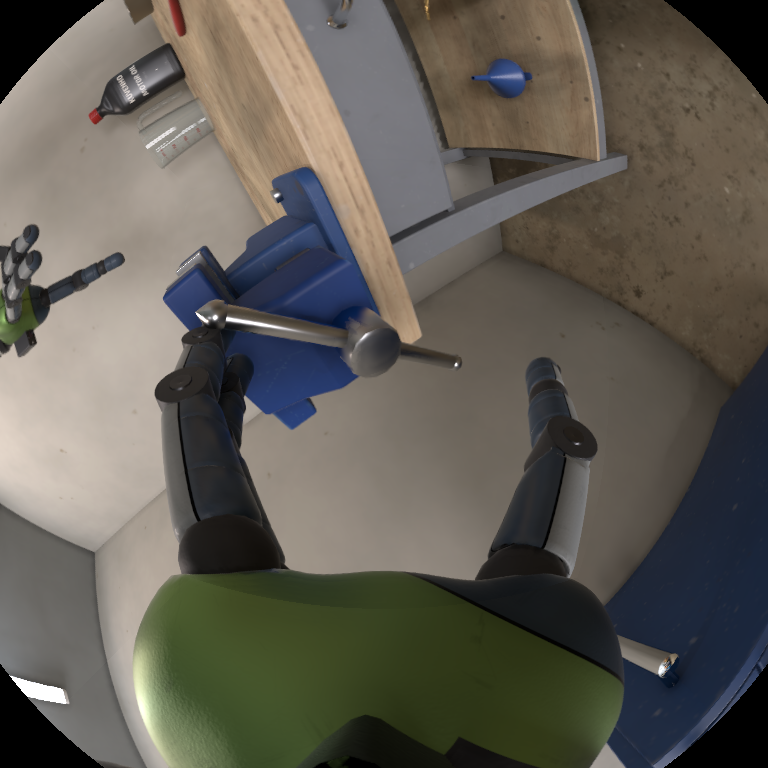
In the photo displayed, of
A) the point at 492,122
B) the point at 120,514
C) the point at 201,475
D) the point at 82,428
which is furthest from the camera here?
the point at 120,514

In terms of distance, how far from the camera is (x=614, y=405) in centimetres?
59.6

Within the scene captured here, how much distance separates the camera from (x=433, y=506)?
2.056 ft

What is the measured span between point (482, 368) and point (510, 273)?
52.4 centimetres

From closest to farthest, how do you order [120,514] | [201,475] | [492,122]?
1. [201,475]
2. [492,122]
3. [120,514]

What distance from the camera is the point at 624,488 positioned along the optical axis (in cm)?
47.2

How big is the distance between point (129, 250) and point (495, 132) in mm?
1026

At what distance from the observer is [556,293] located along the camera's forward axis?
901 mm

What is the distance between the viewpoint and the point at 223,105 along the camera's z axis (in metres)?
0.213

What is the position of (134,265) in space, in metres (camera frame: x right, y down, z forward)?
(-0.663, -0.315, 0.508)

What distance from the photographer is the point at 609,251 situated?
67.8 cm

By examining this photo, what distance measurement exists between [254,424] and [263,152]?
934 millimetres

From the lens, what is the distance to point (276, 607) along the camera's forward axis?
26 mm

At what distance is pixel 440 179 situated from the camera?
0.877 ft

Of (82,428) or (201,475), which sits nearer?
(201,475)

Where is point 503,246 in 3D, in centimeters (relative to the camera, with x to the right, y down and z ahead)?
(55.3, -63.7, 114.2)

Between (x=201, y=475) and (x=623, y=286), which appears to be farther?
(x=623, y=286)

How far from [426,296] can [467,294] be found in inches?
6.54

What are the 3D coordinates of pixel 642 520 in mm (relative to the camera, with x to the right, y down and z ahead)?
(590, 311, 409)

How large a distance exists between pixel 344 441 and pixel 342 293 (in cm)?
71.8

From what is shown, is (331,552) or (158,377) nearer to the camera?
(331,552)

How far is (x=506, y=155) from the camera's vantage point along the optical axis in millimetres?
574

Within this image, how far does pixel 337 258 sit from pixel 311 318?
34 millimetres
